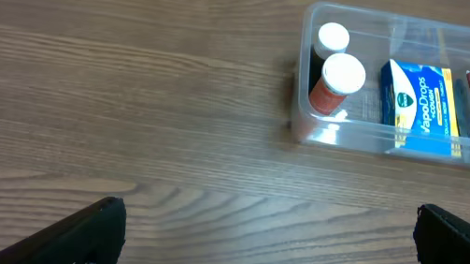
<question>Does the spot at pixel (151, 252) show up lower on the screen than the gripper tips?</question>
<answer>Yes.</answer>
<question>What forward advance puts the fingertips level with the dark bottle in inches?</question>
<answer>7.9 inches.</answer>
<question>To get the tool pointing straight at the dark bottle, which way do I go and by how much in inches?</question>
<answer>2.2 inches to the right, then 0.2 inches up.</answer>
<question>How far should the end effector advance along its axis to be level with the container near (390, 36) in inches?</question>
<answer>10.7 inches.</answer>
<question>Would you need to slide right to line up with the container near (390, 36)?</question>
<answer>Yes.</answer>
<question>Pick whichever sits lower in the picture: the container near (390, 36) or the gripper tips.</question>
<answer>The gripper tips.</answer>
